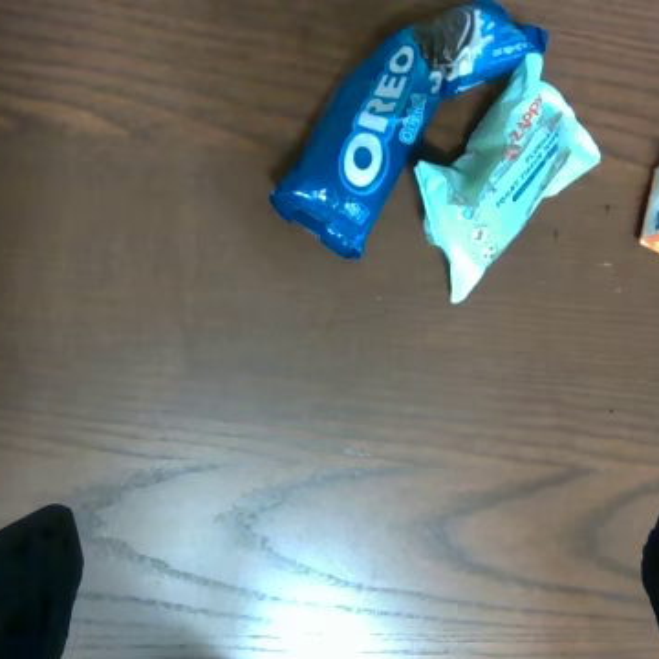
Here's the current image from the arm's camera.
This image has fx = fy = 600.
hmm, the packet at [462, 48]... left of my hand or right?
right

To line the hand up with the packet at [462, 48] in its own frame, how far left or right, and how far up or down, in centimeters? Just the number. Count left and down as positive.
(-5.4, -6.8)

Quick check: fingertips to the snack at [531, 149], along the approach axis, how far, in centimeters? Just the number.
25.3

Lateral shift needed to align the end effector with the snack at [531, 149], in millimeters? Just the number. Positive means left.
-91

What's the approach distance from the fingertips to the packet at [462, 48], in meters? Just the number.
0.278

